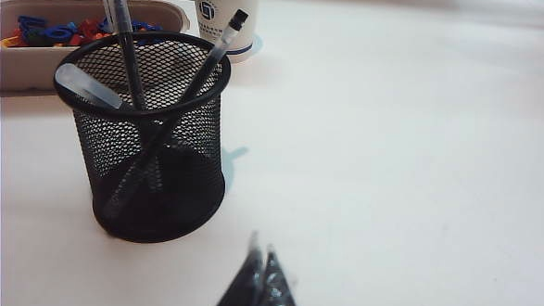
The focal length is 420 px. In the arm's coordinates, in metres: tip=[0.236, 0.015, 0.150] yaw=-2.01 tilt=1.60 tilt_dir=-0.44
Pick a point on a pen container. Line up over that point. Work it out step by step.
Pen container: at (149, 138)
Spot straight below the gripper: below the picture
Offset right in the picture ≈ -0.066 m
Offset up in the picture ≈ 0.107 m
Picture right, in the arm's axes = (cos(yaw), sin(yaw)) = (cos(-2.01), sin(-2.01)) = (-0.425, -0.905)
Picture up, in the arm's axes = (-sin(yaw), cos(yaw)) = (0.905, -0.425)
Move = offset right × picture right + offset up × picture up = -0.066 × (-0.425, -0.905) + 0.107 × (0.905, -0.425) = (0.125, 0.014) m
New position = tip + move = (0.236, 0.015) + (0.125, 0.014) = (0.361, 0.029) m
Distance to move = √(0.125² + 0.014²) = 0.126 m
Already lined up (within 0.02 m)? 0.126 ≥ 0.02, so no
